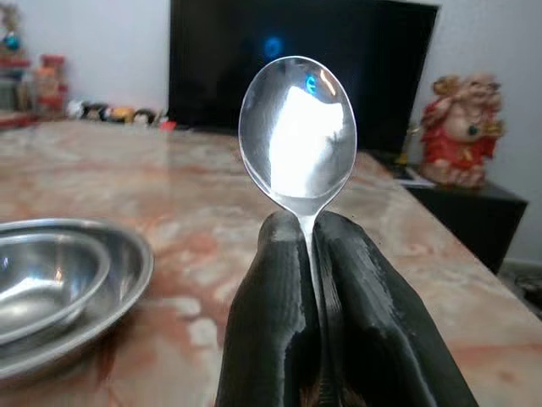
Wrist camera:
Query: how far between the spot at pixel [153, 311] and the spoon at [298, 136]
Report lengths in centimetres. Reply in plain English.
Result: The spot at pixel [153, 311] and the spoon at [298, 136] sit about 22.7 centimetres from each other.
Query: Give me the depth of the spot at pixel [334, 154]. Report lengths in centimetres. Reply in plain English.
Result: The spot at pixel [334, 154] has a depth from the camera of 11.9 centimetres.
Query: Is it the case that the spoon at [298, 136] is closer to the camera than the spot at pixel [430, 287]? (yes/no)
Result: Yes.
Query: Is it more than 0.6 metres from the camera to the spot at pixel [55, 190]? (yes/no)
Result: No.
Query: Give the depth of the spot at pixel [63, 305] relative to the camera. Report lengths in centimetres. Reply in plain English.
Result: Relative to the camera, the spot at pixel [63, 305] sits at a depth of 26.1 centimetres.
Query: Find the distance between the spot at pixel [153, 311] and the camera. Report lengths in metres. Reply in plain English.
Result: From the lens, the spot at pixel [153, 311] is about 0.283 metres away.
